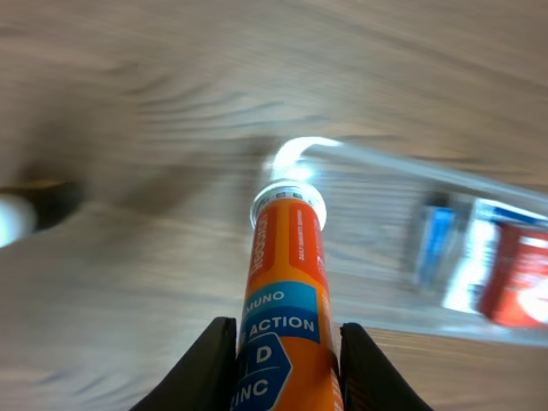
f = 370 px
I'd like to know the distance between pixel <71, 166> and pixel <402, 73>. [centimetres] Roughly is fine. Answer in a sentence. The actual distance between pixel <71, 166> and pixel <402, 73> is close to 31 centimetres.
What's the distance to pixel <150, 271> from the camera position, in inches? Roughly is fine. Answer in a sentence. Looking through the camera, pixel <150, 271> is about 13 inches away.
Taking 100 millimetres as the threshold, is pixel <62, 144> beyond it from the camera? Yes.
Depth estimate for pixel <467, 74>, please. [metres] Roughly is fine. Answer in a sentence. In this image, the depth of pixel <467, 74> is roughly 0.37 metres.
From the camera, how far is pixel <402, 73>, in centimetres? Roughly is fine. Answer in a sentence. The range from the camera to pixel <402, 73> is 36 centimetres.
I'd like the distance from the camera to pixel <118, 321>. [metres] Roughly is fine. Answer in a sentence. From the viewpoint of this photo, pixel <118, 321> is 0.34 metres away.
